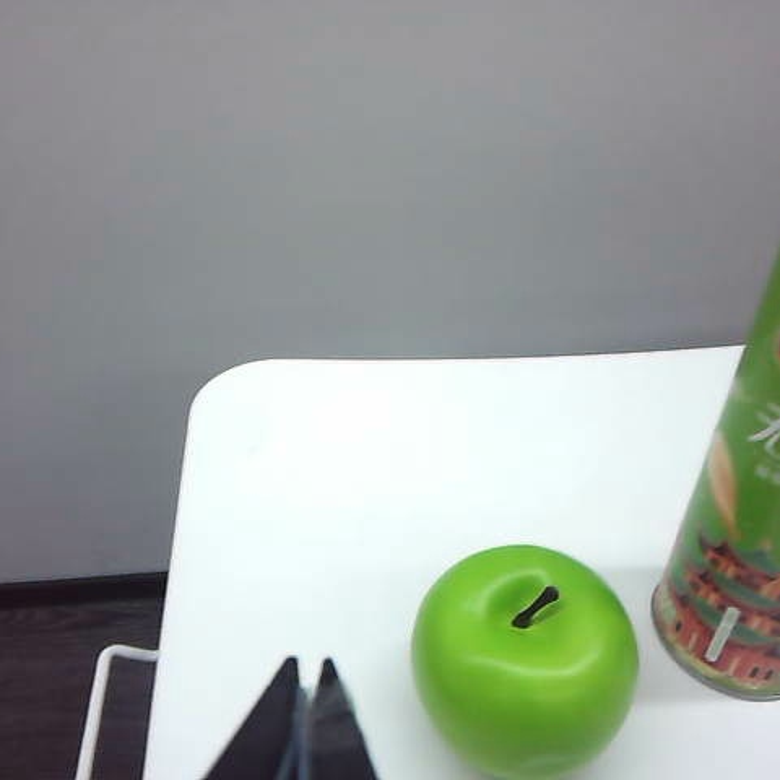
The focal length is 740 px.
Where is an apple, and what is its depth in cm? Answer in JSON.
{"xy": [524, 650], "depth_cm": 24.1}
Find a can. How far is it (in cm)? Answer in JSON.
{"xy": [777, 551], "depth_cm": 25.0}
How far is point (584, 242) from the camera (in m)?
0.833
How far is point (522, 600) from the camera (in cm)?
26.4
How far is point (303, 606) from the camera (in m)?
0.332
